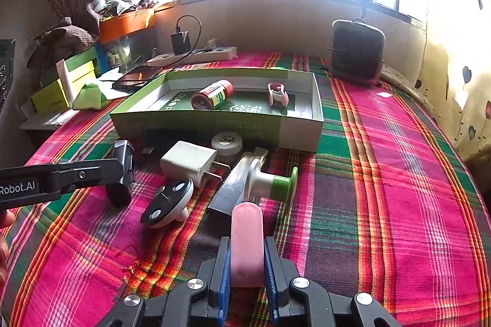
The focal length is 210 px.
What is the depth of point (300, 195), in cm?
15.6
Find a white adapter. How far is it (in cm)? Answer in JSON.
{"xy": [187, 160], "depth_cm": 15.9}
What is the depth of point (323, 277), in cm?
11.3
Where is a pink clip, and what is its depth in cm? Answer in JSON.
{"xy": [247, 217], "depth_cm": 11.6}
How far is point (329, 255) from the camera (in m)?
0.122
